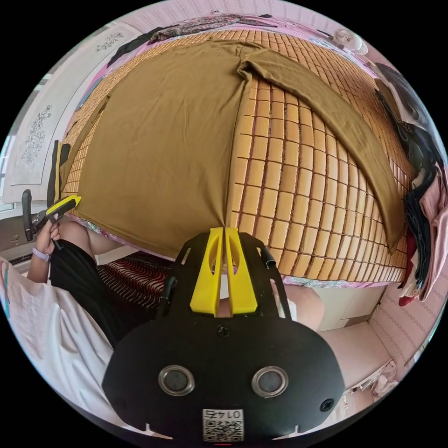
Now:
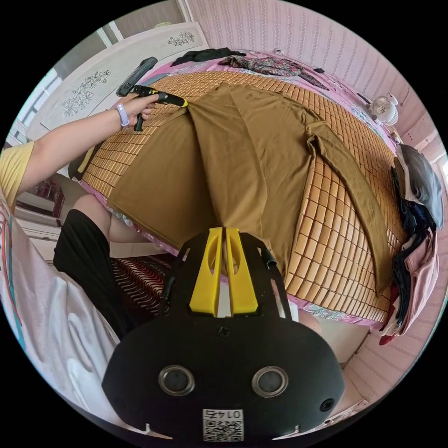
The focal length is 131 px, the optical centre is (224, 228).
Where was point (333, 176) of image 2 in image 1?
[287, 98]
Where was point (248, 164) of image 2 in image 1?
[168, 127]
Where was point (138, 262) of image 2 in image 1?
[125, 261]
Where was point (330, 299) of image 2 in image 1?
[318, 267]
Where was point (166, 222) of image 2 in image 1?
[114, 220]
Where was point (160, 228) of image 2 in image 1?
[112, 228]
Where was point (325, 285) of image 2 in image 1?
[306, 250]
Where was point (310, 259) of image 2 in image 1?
[271, 217]
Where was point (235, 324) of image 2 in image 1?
on the gripper
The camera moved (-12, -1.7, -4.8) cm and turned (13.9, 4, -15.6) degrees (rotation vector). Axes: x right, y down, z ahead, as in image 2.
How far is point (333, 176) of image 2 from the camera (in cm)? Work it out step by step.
Same point in image 1: (287, 98)
Lens distortion: too large to triangulate
Depth ≈ 24.0 cm
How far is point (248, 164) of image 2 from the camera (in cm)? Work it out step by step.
Same point in image 1: (168, 127)
Lens distortion: too large to triangulate
Depth ≈ 26.1 cm
